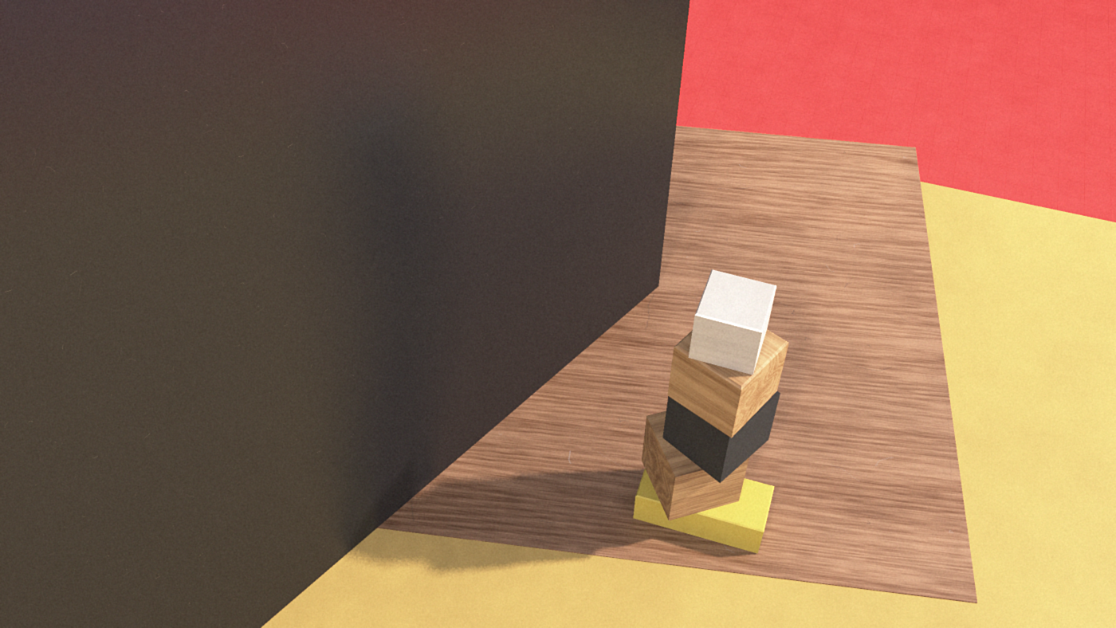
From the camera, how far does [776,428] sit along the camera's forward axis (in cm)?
54.5

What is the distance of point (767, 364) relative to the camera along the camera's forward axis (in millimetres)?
420

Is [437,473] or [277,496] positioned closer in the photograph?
[277,496]

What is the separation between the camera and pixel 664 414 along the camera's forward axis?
0.48 meters

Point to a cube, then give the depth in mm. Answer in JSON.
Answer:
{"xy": [731, 321], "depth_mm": 399}

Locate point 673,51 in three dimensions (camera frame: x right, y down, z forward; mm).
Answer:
(52, -118, 491)

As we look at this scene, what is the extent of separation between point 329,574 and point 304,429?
0.10 m

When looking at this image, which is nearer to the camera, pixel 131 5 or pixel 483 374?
pixel 131 5

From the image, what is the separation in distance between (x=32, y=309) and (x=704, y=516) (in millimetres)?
298

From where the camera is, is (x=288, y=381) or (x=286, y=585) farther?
(x=286, y=585)

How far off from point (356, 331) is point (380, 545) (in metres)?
0.13

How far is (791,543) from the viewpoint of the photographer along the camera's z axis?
0.50 metres

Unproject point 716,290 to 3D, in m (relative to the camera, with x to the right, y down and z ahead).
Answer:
(0.059, -0.009, 0.410)

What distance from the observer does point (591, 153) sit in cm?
48.0

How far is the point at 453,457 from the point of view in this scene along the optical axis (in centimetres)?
52.7

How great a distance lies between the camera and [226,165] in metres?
0.32

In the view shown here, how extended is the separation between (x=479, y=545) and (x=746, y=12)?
1.91 meters

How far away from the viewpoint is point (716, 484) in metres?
0.47
